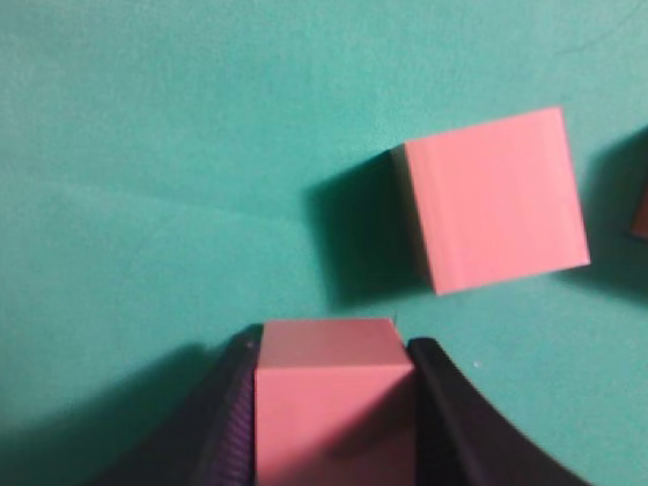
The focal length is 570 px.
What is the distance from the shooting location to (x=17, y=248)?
0.469 feet

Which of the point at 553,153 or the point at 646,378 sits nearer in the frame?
the point at 553,153

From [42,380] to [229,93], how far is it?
86 mm

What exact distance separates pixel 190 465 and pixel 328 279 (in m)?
0.071

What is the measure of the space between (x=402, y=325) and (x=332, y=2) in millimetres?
80

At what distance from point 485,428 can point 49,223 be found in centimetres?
11.2

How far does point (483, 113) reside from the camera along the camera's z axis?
0.440 ft

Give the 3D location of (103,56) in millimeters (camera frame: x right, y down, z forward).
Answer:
(-53, -45, 136)

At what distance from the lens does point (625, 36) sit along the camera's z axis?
130 mm

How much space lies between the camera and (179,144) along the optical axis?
138mm

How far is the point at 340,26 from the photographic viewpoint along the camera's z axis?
13.2 cm

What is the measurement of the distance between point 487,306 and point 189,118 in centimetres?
8.6

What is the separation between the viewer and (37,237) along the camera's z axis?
143mm

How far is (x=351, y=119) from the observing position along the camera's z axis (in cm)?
13.5

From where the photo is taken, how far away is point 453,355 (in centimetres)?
14.3

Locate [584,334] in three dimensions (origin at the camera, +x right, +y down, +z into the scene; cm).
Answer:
(6.4, 2.3, 14.1)

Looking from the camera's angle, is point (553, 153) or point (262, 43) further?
point (262, 43)

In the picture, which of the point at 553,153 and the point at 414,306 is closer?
the point at 553,153

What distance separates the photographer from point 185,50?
0.443ft

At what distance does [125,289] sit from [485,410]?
9.3 centimetres

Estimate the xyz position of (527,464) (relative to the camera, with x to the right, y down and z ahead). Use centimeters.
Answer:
(2.6, 2.9, 7.5)
